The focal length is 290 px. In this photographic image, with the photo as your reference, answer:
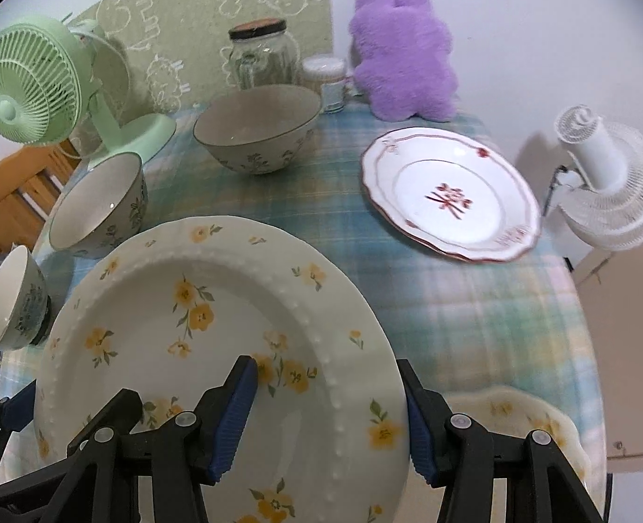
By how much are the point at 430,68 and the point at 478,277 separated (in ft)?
0.880

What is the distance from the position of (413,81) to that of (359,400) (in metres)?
0.361

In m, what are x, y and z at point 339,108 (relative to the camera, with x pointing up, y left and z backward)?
(0.215, -0.025, -0.362)

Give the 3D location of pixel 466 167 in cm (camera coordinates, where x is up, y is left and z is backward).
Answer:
(10.6, -15.8, -27.8)

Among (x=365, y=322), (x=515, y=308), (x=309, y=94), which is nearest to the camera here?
(x=365, y=322)

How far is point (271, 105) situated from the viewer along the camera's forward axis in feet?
0.938

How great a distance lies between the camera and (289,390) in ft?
0.351

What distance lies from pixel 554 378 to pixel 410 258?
0.542ft

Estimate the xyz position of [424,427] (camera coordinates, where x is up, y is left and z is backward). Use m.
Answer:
(-0.047, -0.030, -0.070)

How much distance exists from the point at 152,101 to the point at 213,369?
1.689ft

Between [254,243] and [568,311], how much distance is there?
27.4 cm

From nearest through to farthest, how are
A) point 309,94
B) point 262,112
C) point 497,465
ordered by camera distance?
point 497,465 → point 309,94 → point 262,112

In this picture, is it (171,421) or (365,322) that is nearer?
(171,421)

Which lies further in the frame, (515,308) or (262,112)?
(262,112)

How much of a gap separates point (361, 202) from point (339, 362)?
0.649 ft

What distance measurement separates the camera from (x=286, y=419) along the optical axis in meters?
0.103

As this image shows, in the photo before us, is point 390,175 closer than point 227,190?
Yes

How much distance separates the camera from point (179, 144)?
1.170 ft

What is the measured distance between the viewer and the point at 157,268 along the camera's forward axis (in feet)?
0.421

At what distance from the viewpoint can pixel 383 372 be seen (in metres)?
0.090

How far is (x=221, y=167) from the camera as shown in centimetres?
31.3

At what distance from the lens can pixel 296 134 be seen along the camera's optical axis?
0.232 meters

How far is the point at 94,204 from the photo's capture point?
0.820 ft
